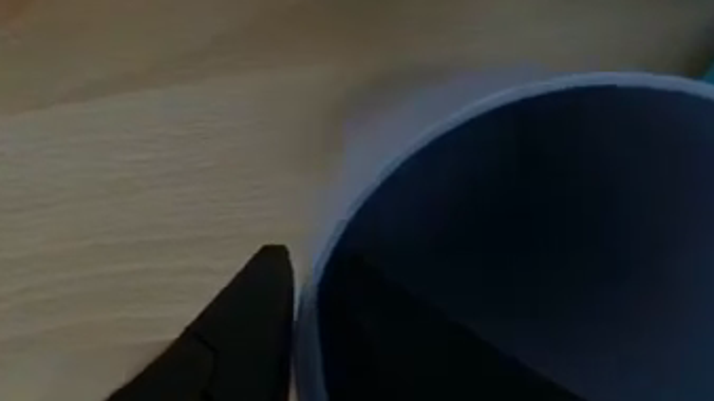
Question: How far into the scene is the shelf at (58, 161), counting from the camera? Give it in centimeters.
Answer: ~21.6 centimeters

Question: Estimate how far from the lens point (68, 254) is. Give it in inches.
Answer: ~8.7 inches

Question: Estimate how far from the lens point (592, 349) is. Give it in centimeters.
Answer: ~13.6 centimeters

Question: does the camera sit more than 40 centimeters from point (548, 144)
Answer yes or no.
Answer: no

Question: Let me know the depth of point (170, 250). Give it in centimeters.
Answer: ~22.1 centimeters

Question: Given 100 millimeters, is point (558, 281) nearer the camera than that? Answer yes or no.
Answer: no

